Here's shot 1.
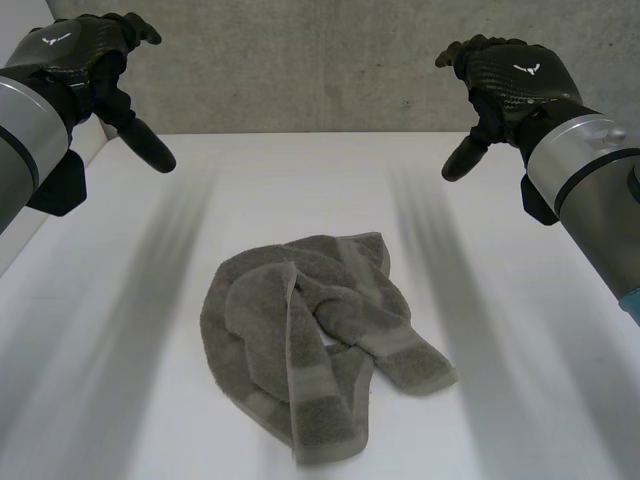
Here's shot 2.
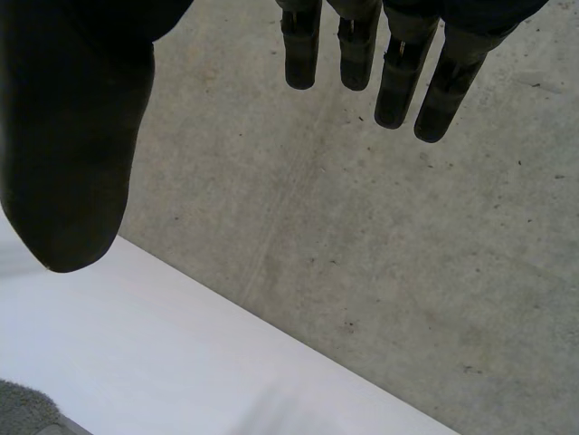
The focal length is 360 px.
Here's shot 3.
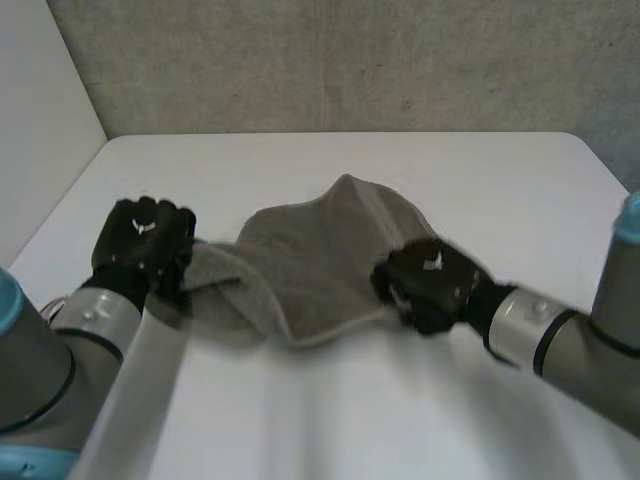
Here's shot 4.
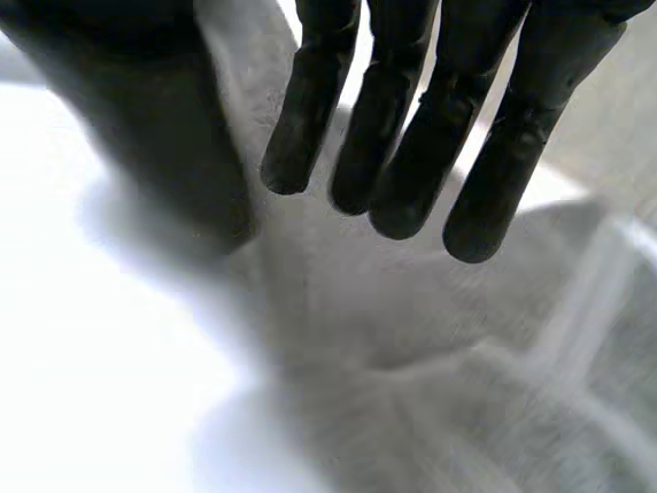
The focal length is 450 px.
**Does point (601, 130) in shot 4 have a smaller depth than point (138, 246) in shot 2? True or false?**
true

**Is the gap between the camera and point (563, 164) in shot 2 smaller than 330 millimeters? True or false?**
false

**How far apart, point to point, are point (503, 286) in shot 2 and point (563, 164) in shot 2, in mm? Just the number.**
210

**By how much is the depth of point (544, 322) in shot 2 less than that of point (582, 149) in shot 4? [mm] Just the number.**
117

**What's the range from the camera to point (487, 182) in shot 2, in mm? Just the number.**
577

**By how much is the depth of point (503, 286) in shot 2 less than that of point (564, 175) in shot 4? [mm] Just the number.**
121

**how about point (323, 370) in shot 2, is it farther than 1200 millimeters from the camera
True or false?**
false

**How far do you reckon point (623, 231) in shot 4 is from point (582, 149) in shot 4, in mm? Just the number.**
144

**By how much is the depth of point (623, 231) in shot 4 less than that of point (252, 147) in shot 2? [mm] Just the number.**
110

